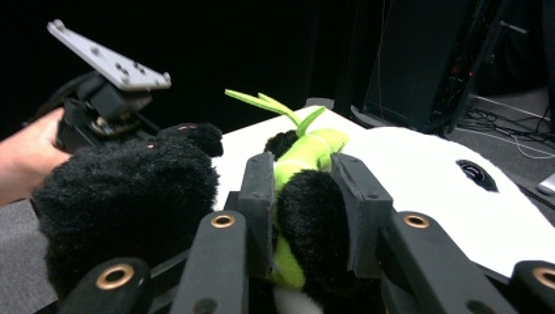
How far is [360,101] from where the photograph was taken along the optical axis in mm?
1928

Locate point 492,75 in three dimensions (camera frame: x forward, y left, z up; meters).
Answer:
(1.970, -1.506, 0.569)

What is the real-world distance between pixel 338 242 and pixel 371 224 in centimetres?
1.5

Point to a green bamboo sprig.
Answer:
(308,153)

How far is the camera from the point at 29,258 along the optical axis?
1097mm

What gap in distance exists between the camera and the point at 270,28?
1.506 metres

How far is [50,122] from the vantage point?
0.241 m

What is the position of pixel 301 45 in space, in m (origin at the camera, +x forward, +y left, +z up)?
(1.678, -0.146, 0.659)

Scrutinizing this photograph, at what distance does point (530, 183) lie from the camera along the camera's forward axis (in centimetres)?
146.9

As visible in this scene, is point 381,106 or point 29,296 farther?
point 381,106

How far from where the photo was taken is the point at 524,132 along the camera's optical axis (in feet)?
6.115

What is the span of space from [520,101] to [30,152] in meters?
2.560

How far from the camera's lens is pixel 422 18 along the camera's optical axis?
4.945 feet

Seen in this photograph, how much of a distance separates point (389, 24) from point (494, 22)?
0.488m

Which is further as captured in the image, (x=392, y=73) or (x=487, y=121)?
(x=487, y=121)

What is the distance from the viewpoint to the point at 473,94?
1794 mm

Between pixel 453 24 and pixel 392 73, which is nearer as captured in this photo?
pixel 453 24

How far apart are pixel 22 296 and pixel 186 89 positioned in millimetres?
1006
